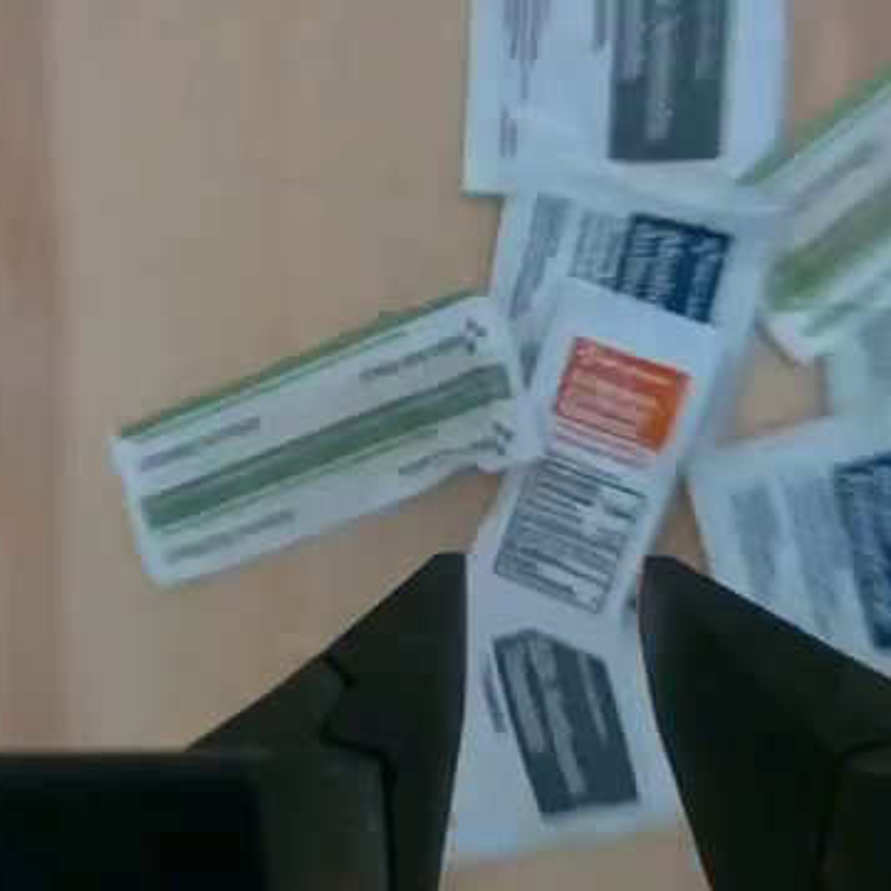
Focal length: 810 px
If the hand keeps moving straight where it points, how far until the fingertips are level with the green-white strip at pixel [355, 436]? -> 5.0 centimeters
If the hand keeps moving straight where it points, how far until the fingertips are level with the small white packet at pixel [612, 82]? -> 6.2 centimeters
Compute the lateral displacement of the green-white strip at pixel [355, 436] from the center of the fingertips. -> Left: 3.4 centimeters
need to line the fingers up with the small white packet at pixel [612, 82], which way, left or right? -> Right
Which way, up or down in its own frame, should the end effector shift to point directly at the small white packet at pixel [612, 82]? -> Up
